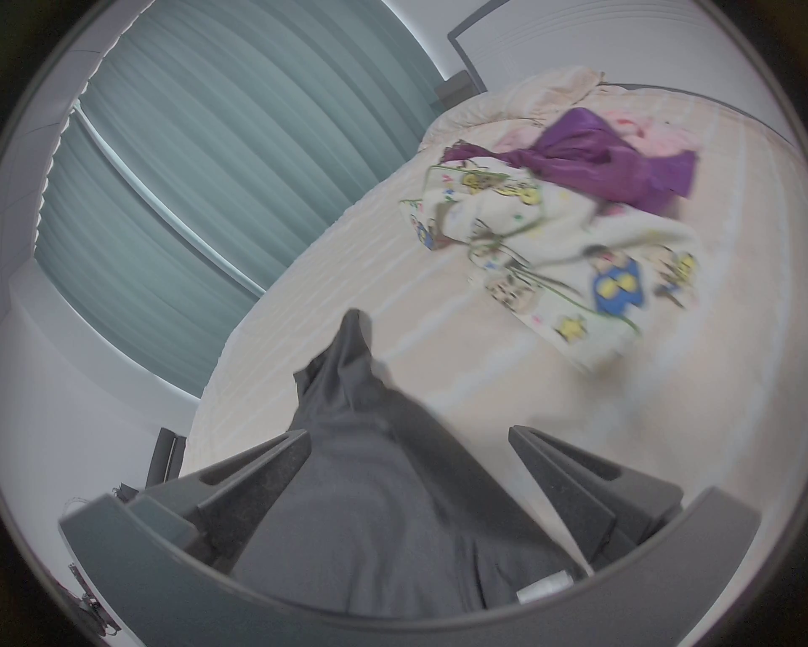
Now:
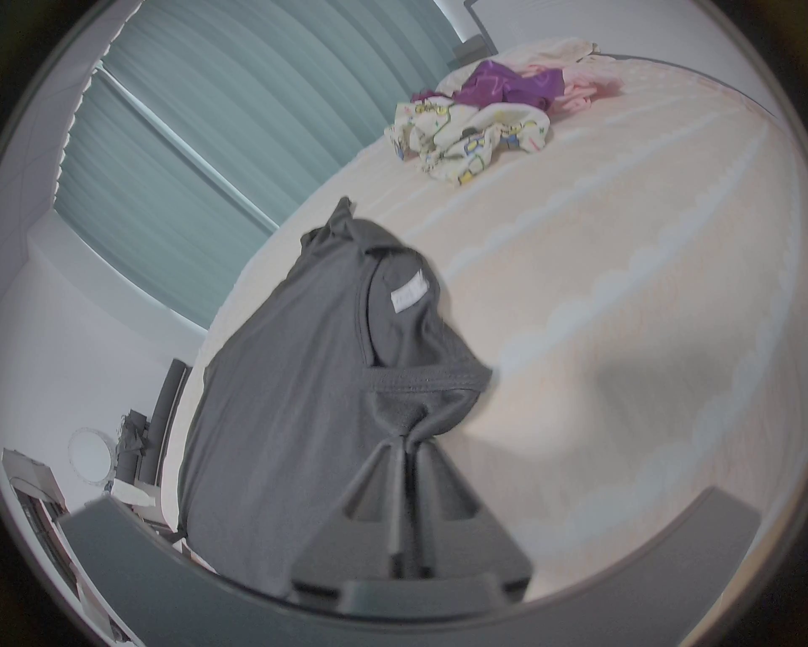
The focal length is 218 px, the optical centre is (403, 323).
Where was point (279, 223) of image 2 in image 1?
[265, 286]
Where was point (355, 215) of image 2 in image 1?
[375, 355]
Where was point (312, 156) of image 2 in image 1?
[296, 214]
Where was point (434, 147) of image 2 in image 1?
[500, 247]
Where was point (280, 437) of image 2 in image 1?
out of view
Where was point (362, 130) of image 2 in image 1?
[348, 184]
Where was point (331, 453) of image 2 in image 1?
out of view
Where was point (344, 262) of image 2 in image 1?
[393, 501]
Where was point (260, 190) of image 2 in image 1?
[242, 252]
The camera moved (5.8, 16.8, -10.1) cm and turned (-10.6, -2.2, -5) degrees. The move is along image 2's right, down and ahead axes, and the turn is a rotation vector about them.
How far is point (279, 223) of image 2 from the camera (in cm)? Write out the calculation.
Match in image 1: (265, 286)
Lens distortion: too large to triangulate
Depth by eye ≈ 140.6 cm
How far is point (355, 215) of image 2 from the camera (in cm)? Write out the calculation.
Match in image 1: (375, 355)
Lens distortion: too large to triangulate
Depth by eye ≈ 33.6 cm
